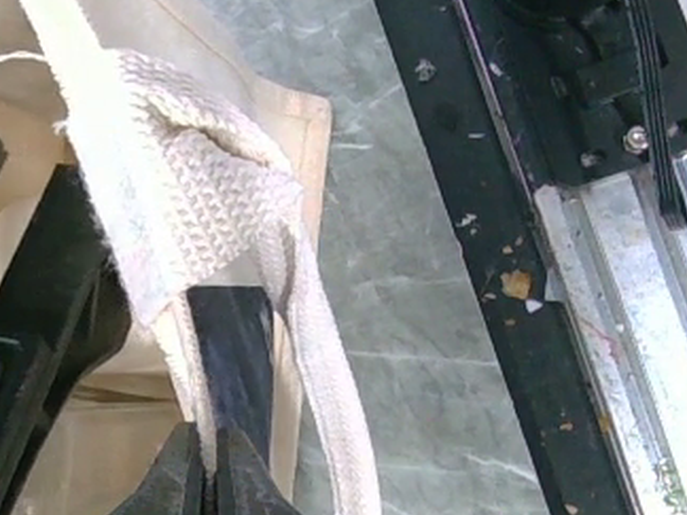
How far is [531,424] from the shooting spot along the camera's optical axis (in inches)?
15.61

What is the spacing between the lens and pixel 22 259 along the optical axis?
0.19 m

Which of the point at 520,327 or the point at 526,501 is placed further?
the point at 520,327

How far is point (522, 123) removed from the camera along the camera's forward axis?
40.0 centimetres

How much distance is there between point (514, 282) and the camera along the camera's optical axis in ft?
1.32

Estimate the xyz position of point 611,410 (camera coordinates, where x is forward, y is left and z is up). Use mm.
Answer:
(377, -116, -67)

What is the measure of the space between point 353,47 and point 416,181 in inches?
2.93

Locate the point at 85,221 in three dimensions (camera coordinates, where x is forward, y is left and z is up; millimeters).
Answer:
(190, 60, 9)

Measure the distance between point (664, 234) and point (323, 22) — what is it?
0.19 metres

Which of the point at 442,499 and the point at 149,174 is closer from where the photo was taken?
the point at 149,174

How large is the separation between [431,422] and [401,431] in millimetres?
14

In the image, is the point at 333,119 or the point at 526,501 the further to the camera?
the point at 333,119

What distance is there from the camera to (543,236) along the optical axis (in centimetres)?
39.9

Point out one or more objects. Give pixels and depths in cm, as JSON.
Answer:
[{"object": "woven handle", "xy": [202, 208], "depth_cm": 14.4}]

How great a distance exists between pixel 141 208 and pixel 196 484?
0.148 ft

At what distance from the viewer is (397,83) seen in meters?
0.42

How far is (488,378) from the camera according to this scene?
1.260 feet

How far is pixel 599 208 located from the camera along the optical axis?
15.34 inches
